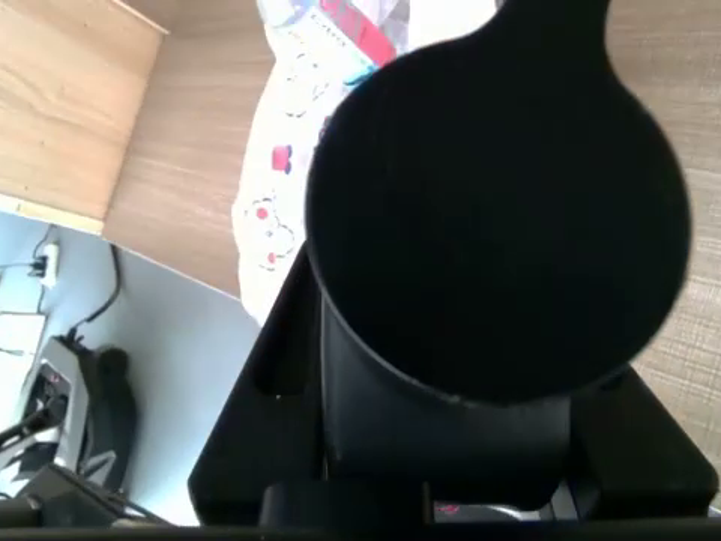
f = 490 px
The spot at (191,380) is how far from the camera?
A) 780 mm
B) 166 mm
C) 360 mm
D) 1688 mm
D) 1688 mm
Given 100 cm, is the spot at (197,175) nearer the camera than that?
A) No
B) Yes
B) Yes
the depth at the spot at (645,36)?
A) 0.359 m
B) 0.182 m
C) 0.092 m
A) 0.359 m
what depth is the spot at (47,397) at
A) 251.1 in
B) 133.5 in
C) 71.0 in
C) 71.0 in
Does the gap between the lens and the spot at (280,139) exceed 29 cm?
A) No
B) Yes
B) Yes
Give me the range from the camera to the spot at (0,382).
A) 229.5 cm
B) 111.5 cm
A) 229.5 cm
